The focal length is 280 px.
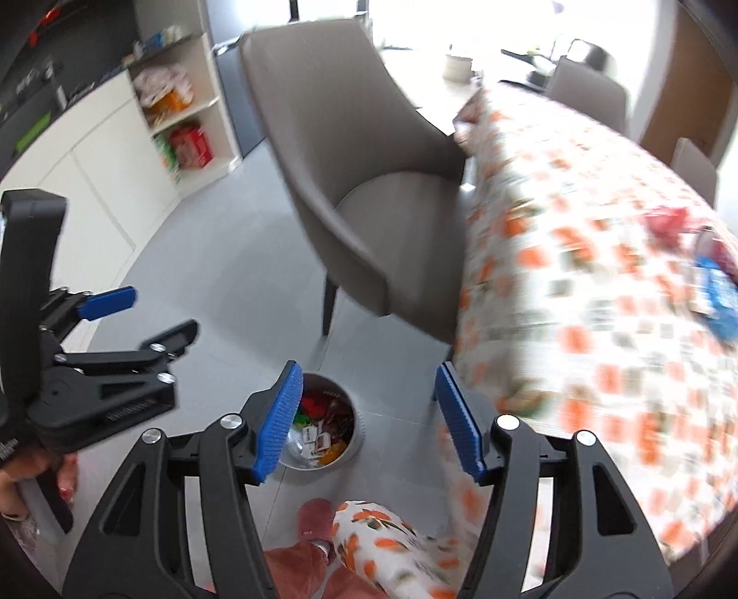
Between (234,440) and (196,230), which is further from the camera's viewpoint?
(196,230)

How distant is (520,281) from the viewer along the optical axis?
17.3 cm

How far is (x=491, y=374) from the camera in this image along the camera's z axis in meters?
0.174

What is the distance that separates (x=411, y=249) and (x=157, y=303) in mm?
1132

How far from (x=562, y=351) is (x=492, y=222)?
0.538 feet

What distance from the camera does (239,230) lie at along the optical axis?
122.8cm

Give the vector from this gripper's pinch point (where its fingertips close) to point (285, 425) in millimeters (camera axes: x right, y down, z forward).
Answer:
(-31, 9, -39)

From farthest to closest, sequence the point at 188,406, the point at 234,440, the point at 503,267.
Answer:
the point at 188,406, the point at 503,267, the point at 234,440

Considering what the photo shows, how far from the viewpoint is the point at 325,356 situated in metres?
0.915

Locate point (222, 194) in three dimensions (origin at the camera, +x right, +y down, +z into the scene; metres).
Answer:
(-0.831, -0.584, 1.390)

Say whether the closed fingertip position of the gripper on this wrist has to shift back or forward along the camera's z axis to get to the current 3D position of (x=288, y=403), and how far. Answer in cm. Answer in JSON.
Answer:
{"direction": "back", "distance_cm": 3.1}

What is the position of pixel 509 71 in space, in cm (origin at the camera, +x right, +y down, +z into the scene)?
(132.9, -212.7, 179.3)

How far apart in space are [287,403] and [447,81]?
3.711 metres

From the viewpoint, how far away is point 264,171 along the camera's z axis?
58.81 inches

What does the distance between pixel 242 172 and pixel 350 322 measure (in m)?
1.227

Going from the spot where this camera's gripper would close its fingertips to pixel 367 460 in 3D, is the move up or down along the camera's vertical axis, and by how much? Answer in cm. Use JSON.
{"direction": "down", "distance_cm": 44.9}

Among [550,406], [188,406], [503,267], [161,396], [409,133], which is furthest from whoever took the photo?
[188,406]

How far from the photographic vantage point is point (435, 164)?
693 mm

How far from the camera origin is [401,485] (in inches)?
27.43

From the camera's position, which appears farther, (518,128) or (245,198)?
(245,198)

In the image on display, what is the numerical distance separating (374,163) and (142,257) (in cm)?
133.2

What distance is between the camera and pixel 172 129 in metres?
1.218

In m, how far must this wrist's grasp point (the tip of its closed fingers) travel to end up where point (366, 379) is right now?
0.781

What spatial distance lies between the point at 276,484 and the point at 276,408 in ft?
2.750

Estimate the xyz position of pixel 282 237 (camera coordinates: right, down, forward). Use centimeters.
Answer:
(-37.7, -25.9, 119.5)

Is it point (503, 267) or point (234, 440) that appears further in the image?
point (503, 267)

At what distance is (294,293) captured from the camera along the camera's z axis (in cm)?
104.3
